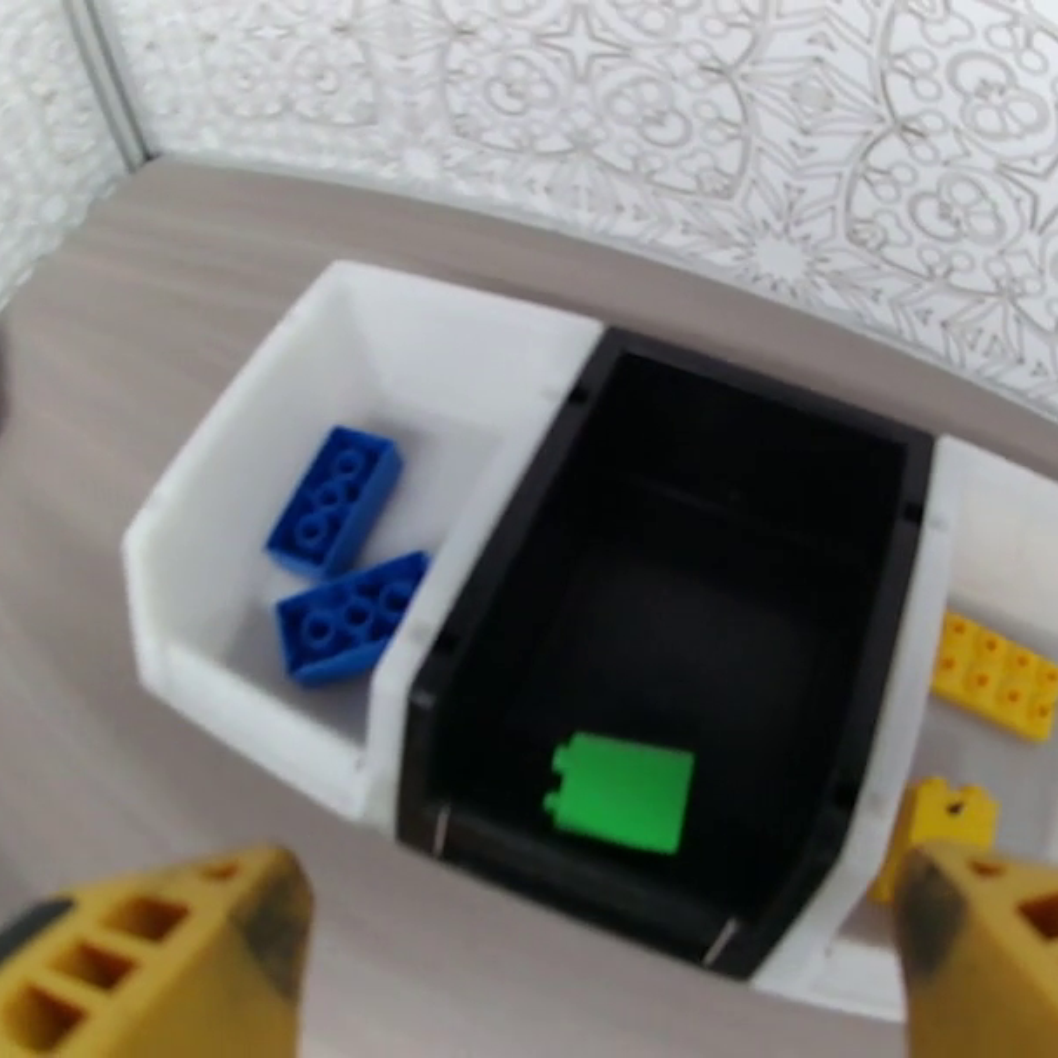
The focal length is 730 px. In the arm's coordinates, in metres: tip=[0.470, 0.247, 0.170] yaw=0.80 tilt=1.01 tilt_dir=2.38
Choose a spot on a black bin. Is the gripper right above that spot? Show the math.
Black bin: pixel (736, 394)
Spot straight below the gripper: (625, 909)
Error right in the image ≈ 0.039 m
Error up in the image ≈ 0.155 m
Image right, in the arm's axes = (cos(yaw), sin(yaw)) = (cos(0.80), sin(0.80)) = (0.697, 0.717)
Image up, in the arm's axes = (-sin(yaw), cos(yaw)) = (-0.717, 0.697)
Move = error right · image right + error up · image up = 0.039 · (0.697, 0.717) + 0.155 · (-0.717, 0.697) = (-0.084, 0.136) m
New position = tip + move = (0.470, 0.247) + (-0.084, 0.136) = (0.386, 0.383) m
Distance to move = √((-0.084)² + 0.136²) = 0.160 m
Lined up (within 0.02 m)? 0.160 ≥ 0.02, so no
